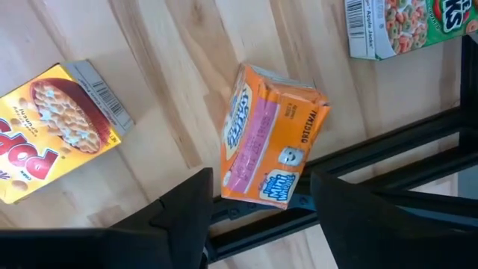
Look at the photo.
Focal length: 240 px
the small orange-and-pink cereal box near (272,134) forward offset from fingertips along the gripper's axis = 2.1 centimeters
